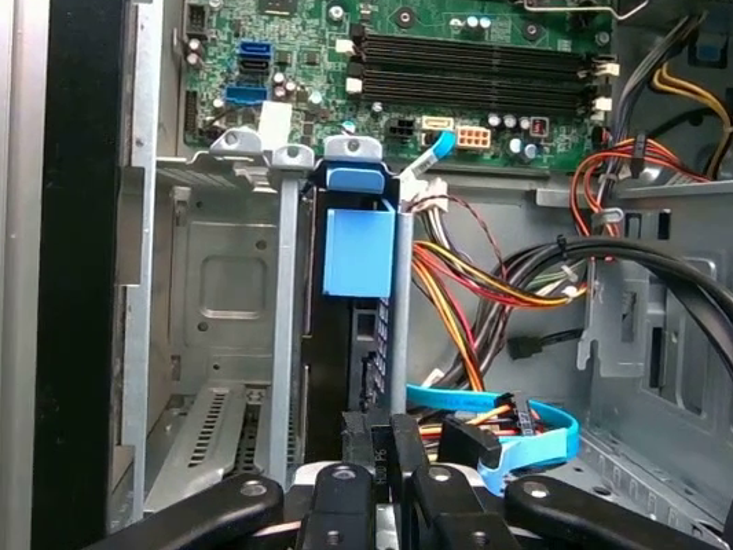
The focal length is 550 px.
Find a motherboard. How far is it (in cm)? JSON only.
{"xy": [347, 11], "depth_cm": 30.1}
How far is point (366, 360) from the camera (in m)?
0.170
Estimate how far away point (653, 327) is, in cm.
33.0
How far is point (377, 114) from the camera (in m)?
0.303
